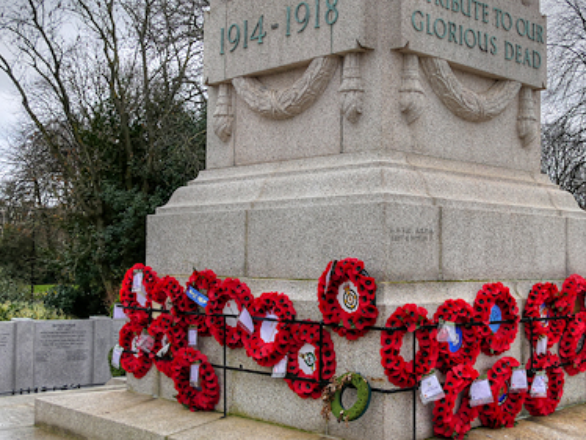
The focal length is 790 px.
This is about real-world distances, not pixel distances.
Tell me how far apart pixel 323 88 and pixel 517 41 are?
1892 mm

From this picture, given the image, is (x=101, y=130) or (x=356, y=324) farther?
(x=101, y=130)

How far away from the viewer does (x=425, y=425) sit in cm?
503

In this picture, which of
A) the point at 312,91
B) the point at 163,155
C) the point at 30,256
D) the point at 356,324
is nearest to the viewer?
the point at 356,324

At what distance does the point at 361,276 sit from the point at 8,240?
44.7 meters

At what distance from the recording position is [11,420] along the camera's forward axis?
275 inches

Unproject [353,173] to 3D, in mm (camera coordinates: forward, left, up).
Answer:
(5607, -431, 334)

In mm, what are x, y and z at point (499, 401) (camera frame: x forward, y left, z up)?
(5340, -1411, -1245)

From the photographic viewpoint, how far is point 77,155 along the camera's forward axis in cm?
2383

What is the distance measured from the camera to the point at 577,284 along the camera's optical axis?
6322mm

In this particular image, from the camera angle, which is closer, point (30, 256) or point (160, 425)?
point (160, 425)

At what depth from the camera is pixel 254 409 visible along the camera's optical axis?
5760 millimetres

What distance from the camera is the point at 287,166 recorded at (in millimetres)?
6305

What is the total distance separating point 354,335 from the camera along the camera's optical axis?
5005mm

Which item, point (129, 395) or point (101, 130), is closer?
point (129, 395)

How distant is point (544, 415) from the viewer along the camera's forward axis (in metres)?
5.80

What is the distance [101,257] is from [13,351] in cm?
819

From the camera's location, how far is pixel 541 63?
22.8 feet

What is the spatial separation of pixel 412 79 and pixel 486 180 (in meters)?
1.10

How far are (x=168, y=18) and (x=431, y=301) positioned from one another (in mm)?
19289

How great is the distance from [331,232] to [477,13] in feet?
7.51

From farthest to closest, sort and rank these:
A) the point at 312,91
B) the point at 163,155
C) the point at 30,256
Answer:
the point at 30,256 > the point at 163,155 > the point at 312,91

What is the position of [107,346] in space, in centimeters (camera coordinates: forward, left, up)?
(1507, 345, -237)
